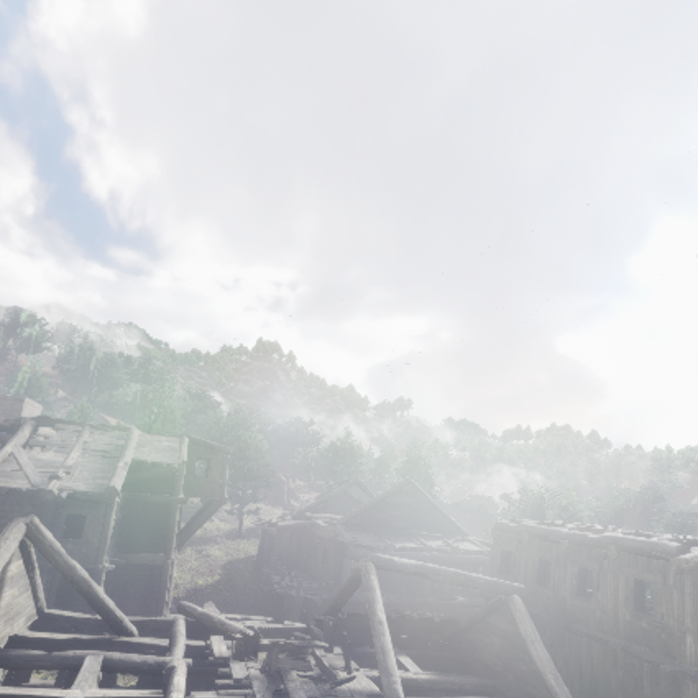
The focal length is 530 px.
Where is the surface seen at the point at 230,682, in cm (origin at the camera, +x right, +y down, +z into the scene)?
(-285, 813, 1209)

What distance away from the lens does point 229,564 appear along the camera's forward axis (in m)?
36.2

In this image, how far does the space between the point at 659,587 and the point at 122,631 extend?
1503cm

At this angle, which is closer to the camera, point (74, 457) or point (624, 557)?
point (624, 557)

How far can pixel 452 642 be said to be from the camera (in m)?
17.9

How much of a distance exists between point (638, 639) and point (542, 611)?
13.8 ft

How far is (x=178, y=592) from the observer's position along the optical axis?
102ft

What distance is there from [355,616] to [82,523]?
1537 centimetres

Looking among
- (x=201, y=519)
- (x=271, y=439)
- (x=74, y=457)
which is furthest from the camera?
(x=271, y=439)

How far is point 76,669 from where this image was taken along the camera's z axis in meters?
12.7

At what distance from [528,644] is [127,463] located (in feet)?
58.5

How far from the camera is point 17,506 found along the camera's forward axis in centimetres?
2058

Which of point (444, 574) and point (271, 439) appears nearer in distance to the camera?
point (444, 574)

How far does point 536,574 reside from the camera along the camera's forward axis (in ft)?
60.2

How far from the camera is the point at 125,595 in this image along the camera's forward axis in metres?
24.9

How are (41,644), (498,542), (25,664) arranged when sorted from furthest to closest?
(498,542)
(41,644)
(25,664)

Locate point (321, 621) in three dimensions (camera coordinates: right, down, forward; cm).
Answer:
(-95, 943, 1716)

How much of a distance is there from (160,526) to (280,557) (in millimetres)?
14367

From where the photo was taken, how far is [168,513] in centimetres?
2639

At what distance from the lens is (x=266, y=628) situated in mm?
17706

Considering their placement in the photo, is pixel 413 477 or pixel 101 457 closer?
pixel 101 457

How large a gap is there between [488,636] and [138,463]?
67.6 feet

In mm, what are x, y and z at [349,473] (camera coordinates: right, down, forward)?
(45, 14135, 56257)
